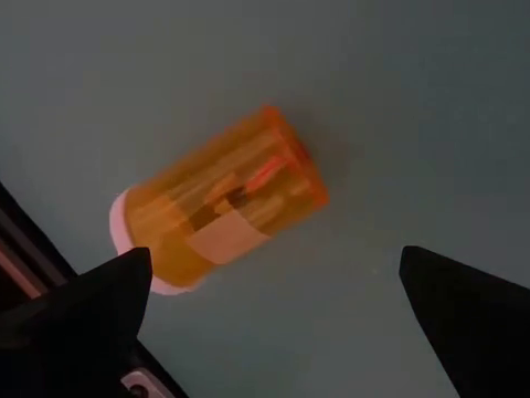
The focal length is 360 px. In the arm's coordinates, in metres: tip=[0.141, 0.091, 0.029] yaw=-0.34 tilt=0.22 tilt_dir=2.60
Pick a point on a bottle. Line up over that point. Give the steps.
Bottle: at (243, 188)
Where the gripper would land: (288, 227)
Offset right in the image ≈ -0.010 m
Offset up in the image ≈ 0.024 m
Image right, in the arm's axes = (cos(yaw), sin(yaw)) = (cos(-0.34), sin(-0.34)) = (0.943, -0.333)
Image up, in the arm's axes = (-sin(yaw), cos(yaw)) = (0.333, 0.943)
Move = offset right × image right + offset up × image up = -0.010 × (0.943, -0.333) + 0.024 × (0.333, 0.943) = (-0.001, 0.026) m
Target = tip + move = (0.141, 0.091) + (-0.001, 0.026) = (0.140, 0.117) m
Length of the move = √((-0.001)² + 0.026²) = 0.026 m
Lined up before the move (within 0.02 m)? 0.026 ≥ 0.02, so no
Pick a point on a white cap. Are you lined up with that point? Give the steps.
White cap: at (117, 233)
Where the gripper would land: (288, 227)
Offset right in the image ≈ -0.049 m
Offset up in the image ≈ 0.009 m
Image right, in the arm's axes = (cos(yaw), sin(yaw)) = (cos(-0.34), sin(-0.34)) = (0.943, -0.333)
Image up, in the arm's axes = (-sin(yaw), cos(yaw)) = (0.333, 0.943)
Move = offset right × image right + offset up × image up = -0.049 × (0.943, -0.333) + 0.009 × (0.333, 0.943) = (-0.043, 0.025) m
Target = tip + move = (0.141, 0.091) + (-0.043, 0.025) = (0.098, 0.116) m
Length of the move = √((-0.043)² + 0.025²) = 0.050 m
Lined up (within 0.02 m)? 0.050 ≥ 0.02, so no
